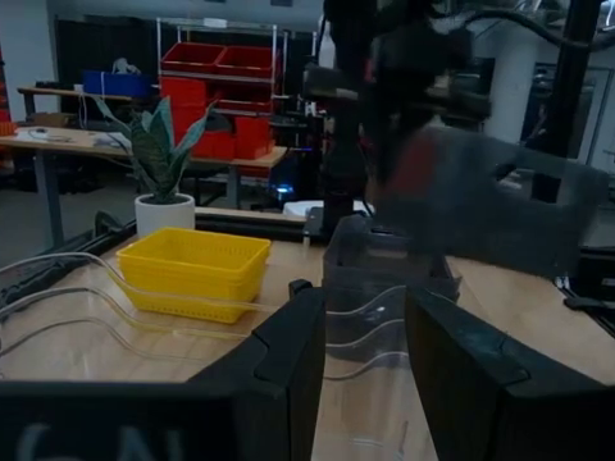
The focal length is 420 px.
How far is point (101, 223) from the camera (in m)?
0.711
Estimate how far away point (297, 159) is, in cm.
290.6
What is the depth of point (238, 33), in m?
4.107
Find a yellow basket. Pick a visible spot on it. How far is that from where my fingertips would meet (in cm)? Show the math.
Where the fingertips would meet: pixel (373, 307), depth ≈ 11.0 cm
Yellow basket: pixel (187, 268), depth ≈ 46.6 cm
Ahead = object depth − fingertip depth = 46.6 − 11.0 = 35.6 cm
Right of the fingertips ≈ -17.6 cm
Down from the fingertips ≈ 1.9 cm
Straight-line distance = √(ahead² + right² + down²) = √(35.6² + (-17.6)² + 1.9²) = 39.8 cm
